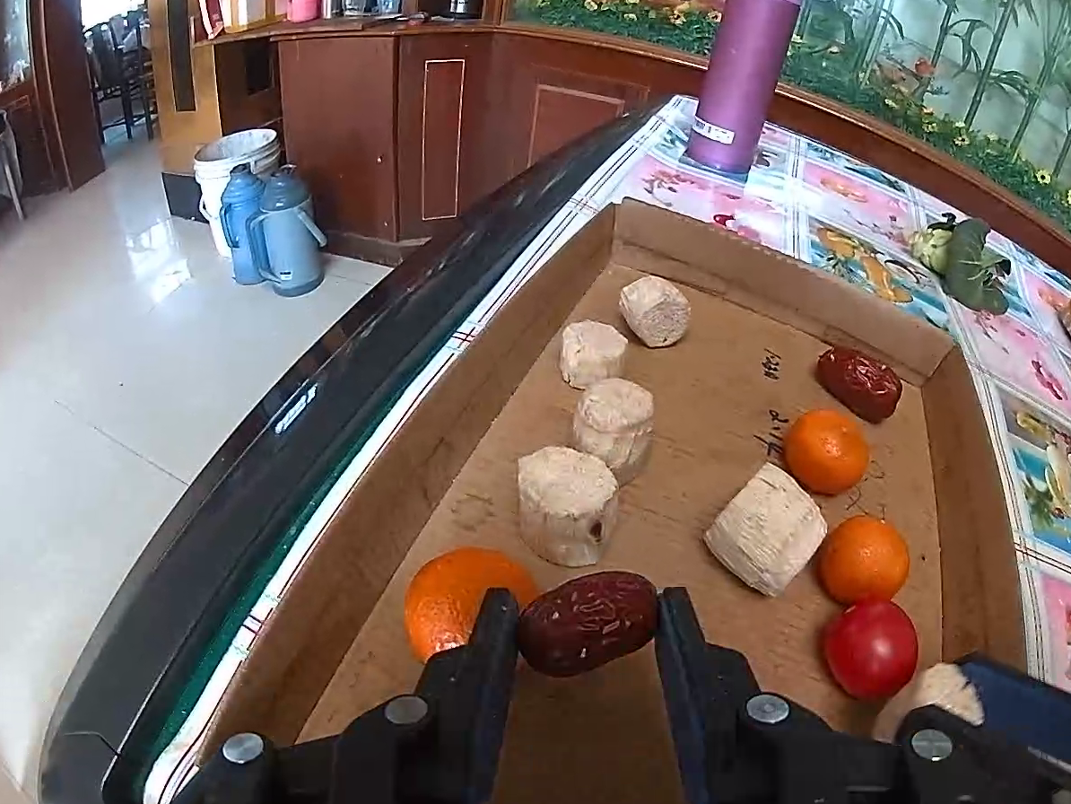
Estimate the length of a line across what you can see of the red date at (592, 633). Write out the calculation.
Physical size ~ 1.9 cm
Edge pixels: (570, 581), (605, 662)
Apparent size = sqrt((605 - 570)**2 + (662 - 581)**2) = 88 px
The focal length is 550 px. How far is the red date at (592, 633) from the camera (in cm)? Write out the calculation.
Depth = focal length * physical size / apparent size = 550 * 1.9 / 88 = 11.9 cm
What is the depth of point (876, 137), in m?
0.994
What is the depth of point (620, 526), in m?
0.179
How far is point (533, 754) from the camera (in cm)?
13.0
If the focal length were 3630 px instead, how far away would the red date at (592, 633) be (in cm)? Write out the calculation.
Depth = focal length * physical size / apparent size = 3630 * 1.9 / 88 = 78.4 cm
